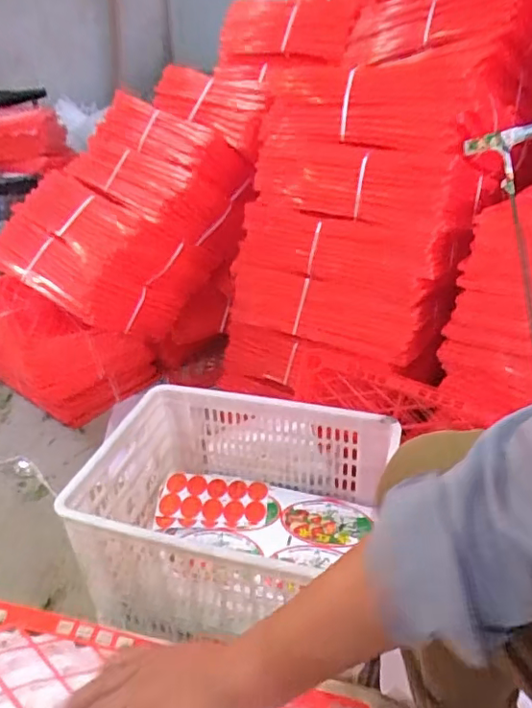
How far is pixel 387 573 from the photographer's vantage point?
37.8 cm

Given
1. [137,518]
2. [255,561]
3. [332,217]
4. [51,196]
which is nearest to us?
[255,561]

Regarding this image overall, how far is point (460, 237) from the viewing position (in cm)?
100.8

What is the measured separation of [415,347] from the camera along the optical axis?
1.129m

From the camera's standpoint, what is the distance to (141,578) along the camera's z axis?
844 millimetres

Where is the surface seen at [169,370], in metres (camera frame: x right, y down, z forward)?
(-0.283, 0.049, 1.609)

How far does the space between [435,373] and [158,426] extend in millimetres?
554

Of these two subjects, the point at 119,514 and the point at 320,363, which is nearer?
the point at 119,514

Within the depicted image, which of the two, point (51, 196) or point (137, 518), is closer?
point (137, 518)

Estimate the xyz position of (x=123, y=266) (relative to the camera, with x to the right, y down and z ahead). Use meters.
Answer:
(-0.320, -0.197, 1.231)

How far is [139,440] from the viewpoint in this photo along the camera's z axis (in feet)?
3.472

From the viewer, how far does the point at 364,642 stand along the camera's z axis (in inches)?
15.19

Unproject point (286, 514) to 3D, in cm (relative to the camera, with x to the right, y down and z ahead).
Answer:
(3.8, 29.4, 100.2)

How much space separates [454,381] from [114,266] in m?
0.759

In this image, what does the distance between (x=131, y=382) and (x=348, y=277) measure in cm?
72.9

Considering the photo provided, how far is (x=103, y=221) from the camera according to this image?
48.77 inches

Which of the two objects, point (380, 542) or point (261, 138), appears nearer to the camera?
point (380, 542)

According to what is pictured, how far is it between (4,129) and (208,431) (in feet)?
5.269

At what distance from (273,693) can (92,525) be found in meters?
0.471

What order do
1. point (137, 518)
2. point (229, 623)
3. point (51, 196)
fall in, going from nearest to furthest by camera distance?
point (229, 623) < point (137, 518) < point (51, 196)

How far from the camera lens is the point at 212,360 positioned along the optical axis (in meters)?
1.624

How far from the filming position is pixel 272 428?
3.419ft

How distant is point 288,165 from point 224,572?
81.7 cm
